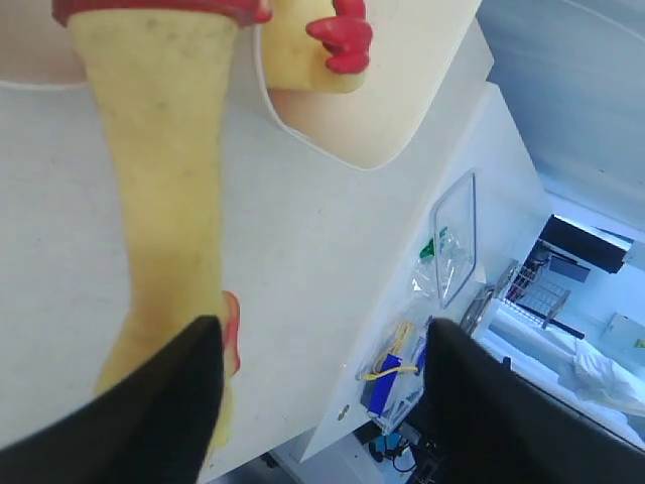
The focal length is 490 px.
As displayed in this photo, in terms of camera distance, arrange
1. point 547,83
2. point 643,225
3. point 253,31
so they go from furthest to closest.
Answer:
1. point 643,225
2. point 547,83
3. point 253,31

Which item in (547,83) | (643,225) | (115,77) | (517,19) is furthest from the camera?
(643,225)

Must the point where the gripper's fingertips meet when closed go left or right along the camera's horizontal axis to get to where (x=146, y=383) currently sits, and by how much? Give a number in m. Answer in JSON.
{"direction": "left", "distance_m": 0.031}

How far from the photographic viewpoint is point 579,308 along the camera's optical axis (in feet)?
14.201

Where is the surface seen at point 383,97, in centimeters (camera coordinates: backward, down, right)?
(-32.2, -7.9, 4.1)

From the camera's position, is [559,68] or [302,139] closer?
[302,139]

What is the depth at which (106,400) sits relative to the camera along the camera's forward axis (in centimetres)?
8.0

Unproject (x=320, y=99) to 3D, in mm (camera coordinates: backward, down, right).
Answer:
(-328, -79, 0)

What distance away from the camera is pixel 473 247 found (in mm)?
1055

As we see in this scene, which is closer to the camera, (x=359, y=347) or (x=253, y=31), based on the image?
(x=253, y=31)

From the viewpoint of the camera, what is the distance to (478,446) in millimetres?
89

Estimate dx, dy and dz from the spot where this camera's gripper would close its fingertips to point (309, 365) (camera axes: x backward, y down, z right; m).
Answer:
(-0.643, 0.192, -0.019)

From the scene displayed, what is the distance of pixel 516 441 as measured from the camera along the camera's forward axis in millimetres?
72

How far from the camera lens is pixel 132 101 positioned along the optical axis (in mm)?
126

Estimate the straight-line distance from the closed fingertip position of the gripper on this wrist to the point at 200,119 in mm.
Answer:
69

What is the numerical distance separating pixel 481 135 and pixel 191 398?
0.907 meters

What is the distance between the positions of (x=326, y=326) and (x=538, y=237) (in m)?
1.715

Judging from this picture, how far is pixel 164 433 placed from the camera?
8.5cm

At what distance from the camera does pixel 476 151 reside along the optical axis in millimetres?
943

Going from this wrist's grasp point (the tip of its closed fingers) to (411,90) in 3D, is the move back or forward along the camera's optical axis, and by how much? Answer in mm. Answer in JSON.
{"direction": "forward", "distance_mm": 200}

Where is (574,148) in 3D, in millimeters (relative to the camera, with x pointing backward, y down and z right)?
(-1244, -176, 631)

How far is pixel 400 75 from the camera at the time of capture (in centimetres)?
32.3

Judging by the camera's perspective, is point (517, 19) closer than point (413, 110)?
No

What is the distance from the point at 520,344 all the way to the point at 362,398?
247.2cm

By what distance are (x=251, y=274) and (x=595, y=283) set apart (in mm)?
4568

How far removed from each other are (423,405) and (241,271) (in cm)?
122.9

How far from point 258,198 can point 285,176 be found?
40 millimetres
